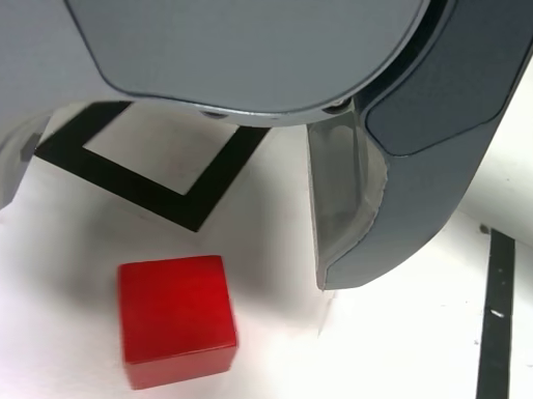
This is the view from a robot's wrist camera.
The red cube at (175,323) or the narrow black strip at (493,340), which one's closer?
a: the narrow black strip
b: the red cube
b

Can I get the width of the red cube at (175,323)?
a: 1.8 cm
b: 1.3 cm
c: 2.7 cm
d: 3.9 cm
d

